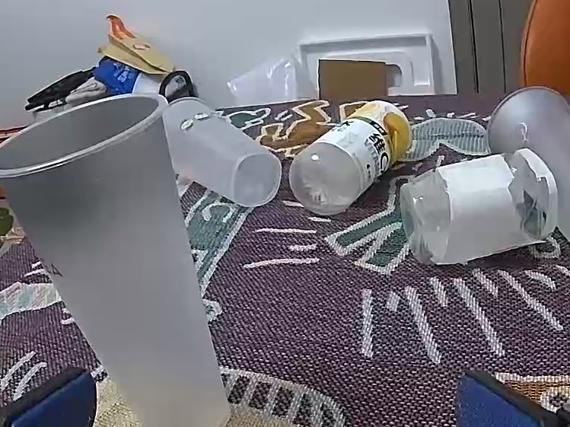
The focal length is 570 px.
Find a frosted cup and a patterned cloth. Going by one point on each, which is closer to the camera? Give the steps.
Frosted cup: pixel (87, 179), depth ~ 20.9 cm
Patterned cloth: pixel (345, 347), depth ~ 34.6 cm
Depths: 20.9 < 34.6
Closer: frosted cup
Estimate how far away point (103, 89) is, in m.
2.059
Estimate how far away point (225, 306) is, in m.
0.405
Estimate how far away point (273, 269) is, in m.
0.433
